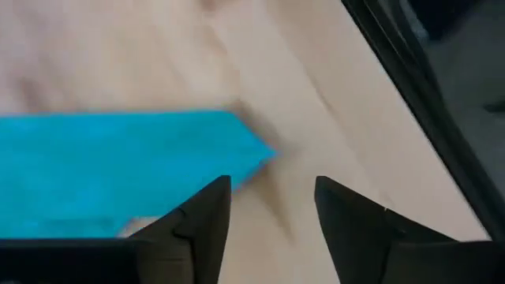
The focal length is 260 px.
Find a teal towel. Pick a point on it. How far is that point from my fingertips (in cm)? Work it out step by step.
Where the fingertips would meet: at (278, 188), depth ≈ 11.0 cm
Teal towel: at (99, 170), depth ≈ 18.2 cm
Ahead = object depth - fingertip depth = 18.2 - 11.0 = 7.2 cm
Right of the fingertips ≈ -12.2 cm
Down from the fingertips ≈ 0.0 cm
Straight-line distance = √(ahead² + right² + down²) = √(7.2² + (-12.2)² + 0.0²) = 14.2 cm
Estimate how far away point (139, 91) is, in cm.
18.7
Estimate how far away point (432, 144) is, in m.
0.173
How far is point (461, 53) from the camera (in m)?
0.175
